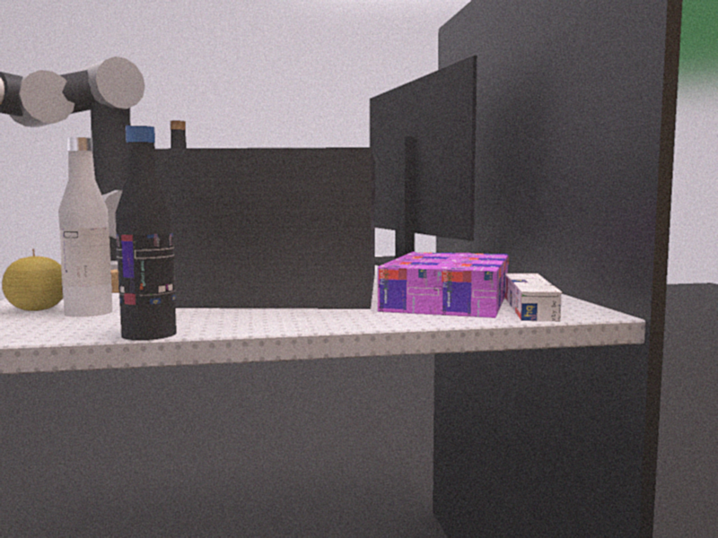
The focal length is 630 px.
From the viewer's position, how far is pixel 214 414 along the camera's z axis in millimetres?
2516

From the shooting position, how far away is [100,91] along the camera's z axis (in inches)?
43.76

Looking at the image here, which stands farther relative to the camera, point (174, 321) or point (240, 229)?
point (240, 229)

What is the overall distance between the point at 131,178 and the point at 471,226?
65.5cm

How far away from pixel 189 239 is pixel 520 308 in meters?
0.450

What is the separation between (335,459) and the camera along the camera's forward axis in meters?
2.088

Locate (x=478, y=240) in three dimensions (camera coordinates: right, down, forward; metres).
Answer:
(0.256, -0.060, 1.345)

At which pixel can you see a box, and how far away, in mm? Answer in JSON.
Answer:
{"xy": [443, 284], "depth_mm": 814}

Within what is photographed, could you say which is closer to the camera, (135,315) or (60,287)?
(135,315)

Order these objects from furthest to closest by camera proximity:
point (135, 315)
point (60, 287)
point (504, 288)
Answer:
point (504, 288), point (60, 287), point (135, 315)

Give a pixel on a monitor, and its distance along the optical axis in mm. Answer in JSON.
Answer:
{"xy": [425, 156], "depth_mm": 1314}

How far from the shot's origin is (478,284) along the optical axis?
801mm

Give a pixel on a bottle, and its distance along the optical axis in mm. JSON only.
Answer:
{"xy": [144, 245], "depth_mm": 672}

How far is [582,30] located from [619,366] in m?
0.482

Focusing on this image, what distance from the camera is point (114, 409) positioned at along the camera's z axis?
2.582 meters

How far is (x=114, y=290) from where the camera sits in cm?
101.1

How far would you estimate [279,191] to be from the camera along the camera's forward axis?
0.851 meters

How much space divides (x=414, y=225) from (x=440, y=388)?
19.62 inches

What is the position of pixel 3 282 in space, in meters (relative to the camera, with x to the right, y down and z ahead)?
(-0.469, 0.018, 0.830)

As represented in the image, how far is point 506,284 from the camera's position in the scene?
93.2cm
